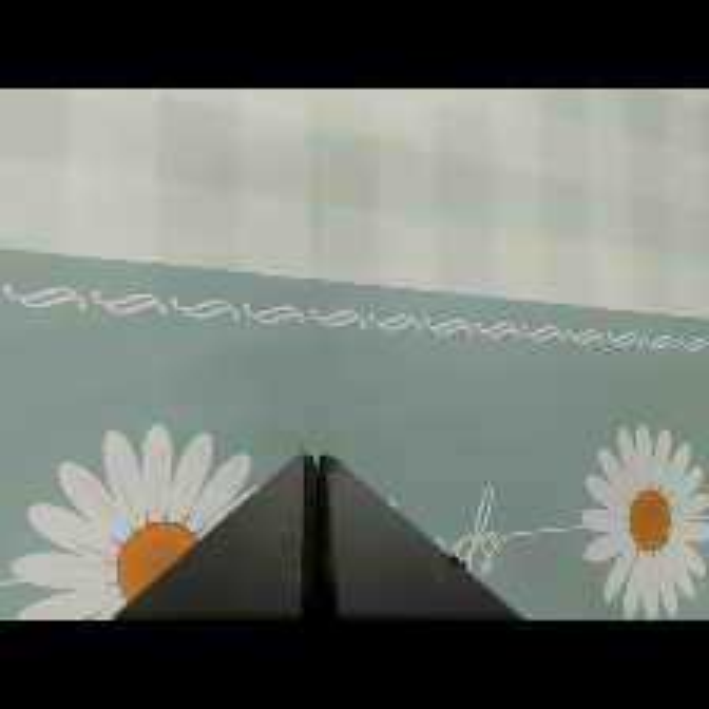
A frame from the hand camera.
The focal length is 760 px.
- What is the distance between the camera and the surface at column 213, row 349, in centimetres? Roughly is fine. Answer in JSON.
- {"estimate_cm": 35}
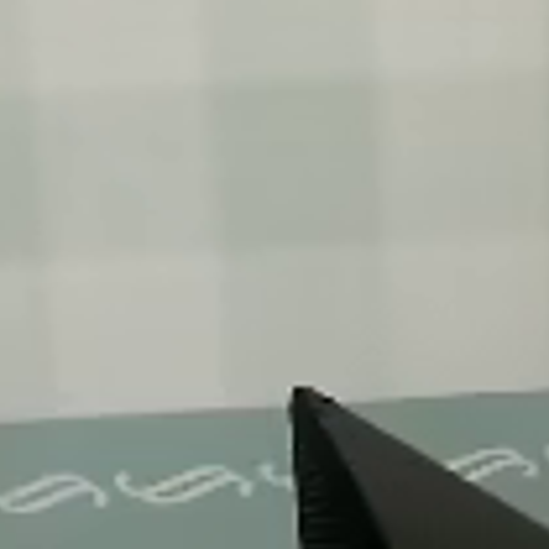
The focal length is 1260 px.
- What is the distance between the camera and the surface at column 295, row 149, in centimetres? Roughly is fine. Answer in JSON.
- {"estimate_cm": 29}
